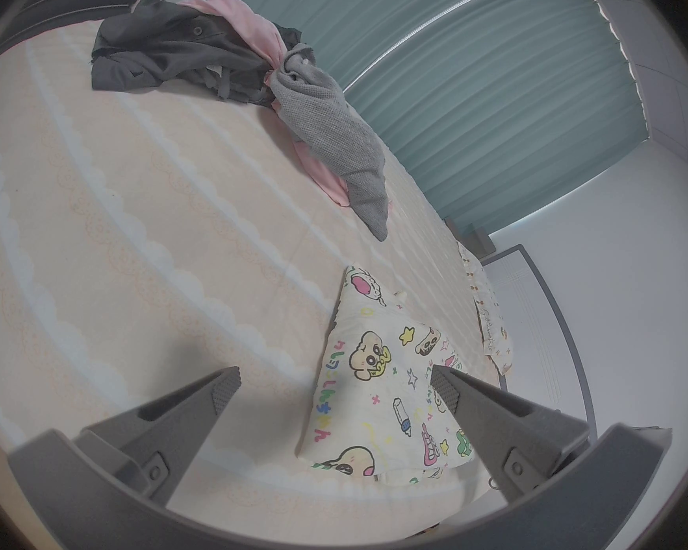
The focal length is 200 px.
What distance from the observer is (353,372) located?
14.9cm

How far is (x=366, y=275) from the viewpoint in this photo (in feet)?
0.78

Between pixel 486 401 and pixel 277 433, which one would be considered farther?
pixel 277 433

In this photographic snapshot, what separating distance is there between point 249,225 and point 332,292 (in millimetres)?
109

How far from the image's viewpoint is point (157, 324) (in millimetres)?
92

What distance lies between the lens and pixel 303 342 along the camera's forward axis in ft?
0.55

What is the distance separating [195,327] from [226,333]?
2.1cm

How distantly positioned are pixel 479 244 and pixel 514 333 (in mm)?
825

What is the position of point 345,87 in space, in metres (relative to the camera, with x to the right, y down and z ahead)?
(0.024, -1.231, 1.041)

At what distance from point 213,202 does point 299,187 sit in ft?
0.42

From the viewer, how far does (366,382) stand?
146mm

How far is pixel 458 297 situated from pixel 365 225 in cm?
54.2

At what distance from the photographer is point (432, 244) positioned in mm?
695

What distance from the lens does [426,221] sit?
0.81 metres

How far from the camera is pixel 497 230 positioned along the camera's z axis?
5.126ft

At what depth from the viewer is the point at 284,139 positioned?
279 mm

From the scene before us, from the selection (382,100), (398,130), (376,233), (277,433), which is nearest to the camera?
(277,433)

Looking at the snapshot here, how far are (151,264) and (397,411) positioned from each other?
21.8cm

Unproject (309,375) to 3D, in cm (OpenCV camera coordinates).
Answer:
(-2.7, 8.3, 15.6)

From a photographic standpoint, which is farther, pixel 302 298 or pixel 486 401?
pixel 302 298

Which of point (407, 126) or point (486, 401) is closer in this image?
point (486, 401)

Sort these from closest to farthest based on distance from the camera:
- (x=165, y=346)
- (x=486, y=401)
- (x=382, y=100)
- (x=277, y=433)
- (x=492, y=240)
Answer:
1. (x=486, y=401)
2. (x=165, y=346)
3. (x=277, y=433)
4. (x=382, y=100)
5. (x=492, y=240)

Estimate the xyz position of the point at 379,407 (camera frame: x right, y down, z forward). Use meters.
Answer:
(0.028, 0.102, 0.140)
